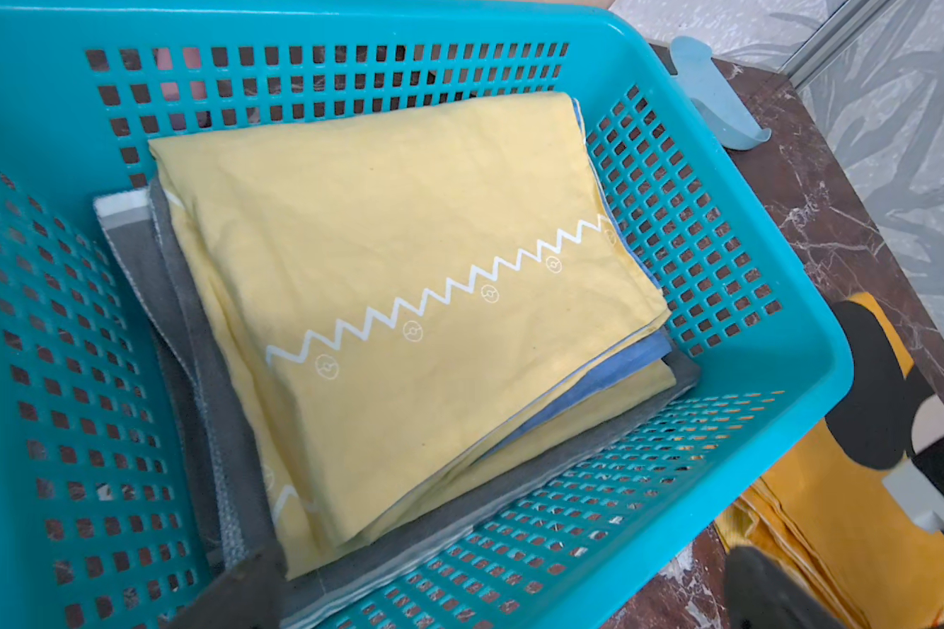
### how far forward along the tool axis is the grey cloth at x=335, y=584 relative to the finger tips
Options: 0.062 m | 0.190 m | 0.036 m | 0.108 m
0.062 m

### Robot, how far are your fingertips from the yellow cloth at x=340, y=225?
Options: 0.339 m | 0.181 m | 0.096 m | 0.051 m
0.181 m

### From the jaws, how far left or right is the teal basket at x=19, y=98?
Options: left by 0.171 m | right by 0.171 m
left by 0.171 m

### What's the horizontal offset of the grey cloth at x=335, y=584 from the tool tip in this view?
Options: left by 0.067 m | right by 0.067 m
left by 0.067 m

### I need the approach-axis distance from the fingertips to the teal basket at x=19, y=98.
Options: 0.241 m | 0.119 m | 0.485 m
0.119 m

